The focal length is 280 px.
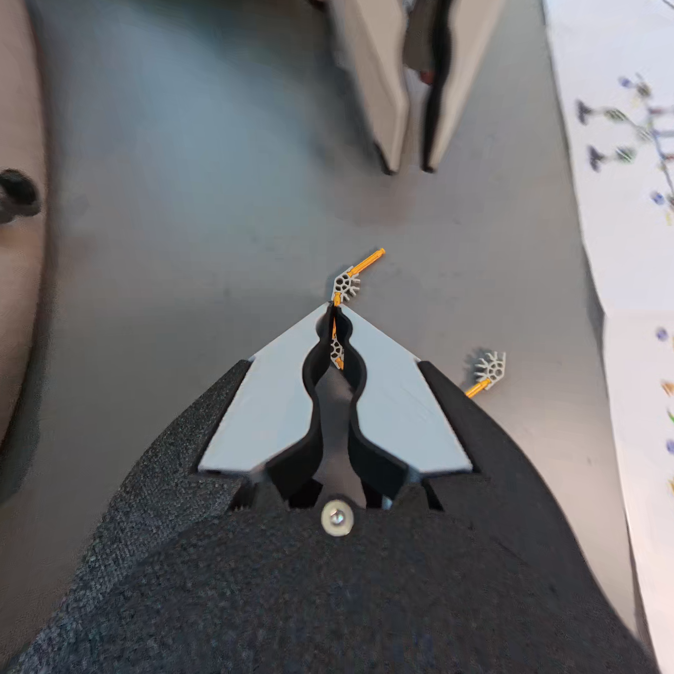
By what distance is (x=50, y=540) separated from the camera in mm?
138

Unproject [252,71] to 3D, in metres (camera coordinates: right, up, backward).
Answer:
(-0.052, 0.162, -0.173)

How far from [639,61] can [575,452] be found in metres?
0.255

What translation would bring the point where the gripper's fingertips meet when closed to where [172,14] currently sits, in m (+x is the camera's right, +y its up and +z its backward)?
(-0.101, 0.184, -0.021)

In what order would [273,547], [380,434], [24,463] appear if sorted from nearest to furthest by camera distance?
[273,547], [380,434], [24,463]

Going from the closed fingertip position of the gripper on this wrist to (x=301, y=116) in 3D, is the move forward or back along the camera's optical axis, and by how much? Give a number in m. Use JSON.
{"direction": "forward", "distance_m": 0.018}

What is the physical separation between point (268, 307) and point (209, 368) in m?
0.045

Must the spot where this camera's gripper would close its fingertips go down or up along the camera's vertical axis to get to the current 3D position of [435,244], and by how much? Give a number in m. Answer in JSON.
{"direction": "up", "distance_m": 0.040}

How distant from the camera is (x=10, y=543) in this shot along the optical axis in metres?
0.137

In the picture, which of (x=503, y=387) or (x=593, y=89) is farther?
(x=593, y=89)

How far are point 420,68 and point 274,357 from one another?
6.55 inches

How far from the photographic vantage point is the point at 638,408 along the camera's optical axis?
0.160 metres

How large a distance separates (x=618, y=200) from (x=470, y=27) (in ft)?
0.460

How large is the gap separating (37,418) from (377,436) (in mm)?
180

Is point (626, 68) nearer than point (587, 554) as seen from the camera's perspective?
No

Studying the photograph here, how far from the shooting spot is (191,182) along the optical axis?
16.3 centimetres

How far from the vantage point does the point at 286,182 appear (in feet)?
0.545

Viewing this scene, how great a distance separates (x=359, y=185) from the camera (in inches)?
6.61

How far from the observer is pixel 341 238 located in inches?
6.45

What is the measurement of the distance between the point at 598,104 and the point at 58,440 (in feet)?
1.216

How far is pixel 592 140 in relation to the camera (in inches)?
7.01

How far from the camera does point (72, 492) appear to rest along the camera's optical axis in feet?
0.464

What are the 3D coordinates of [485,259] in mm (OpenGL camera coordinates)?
(88, 46, -167)

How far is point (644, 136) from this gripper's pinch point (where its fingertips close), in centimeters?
22.8

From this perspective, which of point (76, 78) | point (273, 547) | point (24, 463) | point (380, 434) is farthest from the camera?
point (76, 78)

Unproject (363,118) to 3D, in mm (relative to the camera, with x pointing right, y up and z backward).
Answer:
(16, 134, -173)

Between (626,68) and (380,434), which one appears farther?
(626,68)
